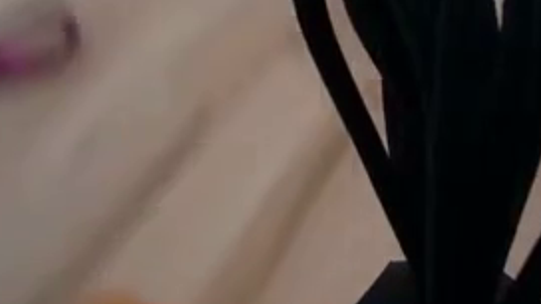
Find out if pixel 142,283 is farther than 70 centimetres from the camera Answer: no
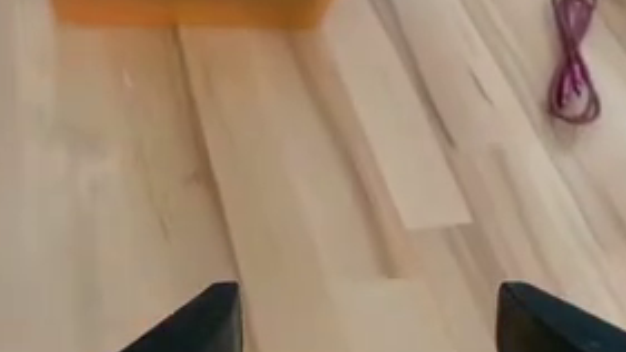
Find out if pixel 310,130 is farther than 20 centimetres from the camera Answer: yes
